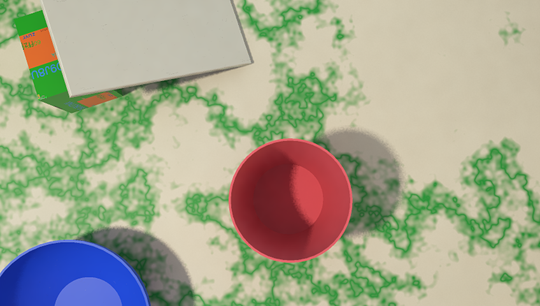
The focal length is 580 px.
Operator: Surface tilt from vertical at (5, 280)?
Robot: Around 13°
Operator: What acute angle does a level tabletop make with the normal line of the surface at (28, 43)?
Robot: Around 90°
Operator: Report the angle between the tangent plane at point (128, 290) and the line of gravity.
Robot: Around 47°
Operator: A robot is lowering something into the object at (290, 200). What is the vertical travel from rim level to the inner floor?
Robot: Around 6.5 cm
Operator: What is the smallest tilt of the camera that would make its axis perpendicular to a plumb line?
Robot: Around 86°
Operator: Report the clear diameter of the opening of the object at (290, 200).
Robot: Around 6.1 cm
